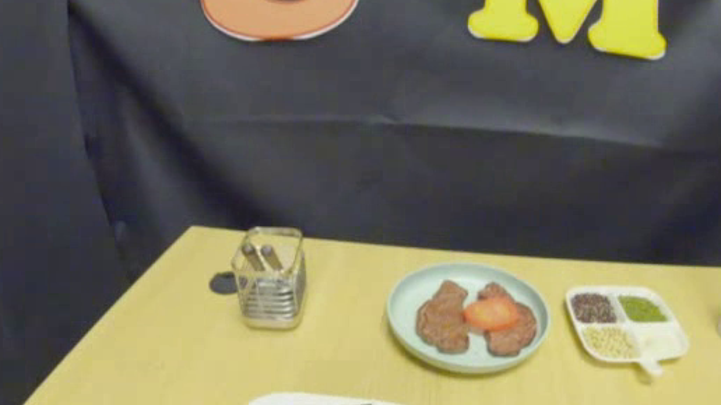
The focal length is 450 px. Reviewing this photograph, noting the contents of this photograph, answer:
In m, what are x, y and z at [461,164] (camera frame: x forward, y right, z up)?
(0.765, 0.174, 0.077)

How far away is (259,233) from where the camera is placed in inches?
22.88

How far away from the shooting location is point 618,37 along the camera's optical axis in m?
0.641

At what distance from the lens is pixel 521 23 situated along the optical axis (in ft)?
2.188

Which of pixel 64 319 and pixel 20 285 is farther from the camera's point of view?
pixel 64 319

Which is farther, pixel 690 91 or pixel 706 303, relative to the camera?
pixel 690 91

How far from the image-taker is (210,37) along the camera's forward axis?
725 mm

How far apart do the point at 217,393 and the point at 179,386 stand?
45mm

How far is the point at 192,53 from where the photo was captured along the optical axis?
28.86 inches

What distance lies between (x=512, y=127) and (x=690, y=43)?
415mm

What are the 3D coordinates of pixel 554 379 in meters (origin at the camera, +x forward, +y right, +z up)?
(0.443, 0.221, -0.229)

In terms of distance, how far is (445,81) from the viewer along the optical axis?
2.365 ft

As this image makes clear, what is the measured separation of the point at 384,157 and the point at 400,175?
4.6cm

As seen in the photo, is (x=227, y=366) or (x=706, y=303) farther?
(x=706, y=303)

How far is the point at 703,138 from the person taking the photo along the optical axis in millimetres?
670

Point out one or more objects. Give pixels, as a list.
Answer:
- clear utensil holder (270, 277)

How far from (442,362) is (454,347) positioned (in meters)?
0.039

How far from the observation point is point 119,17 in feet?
2.223
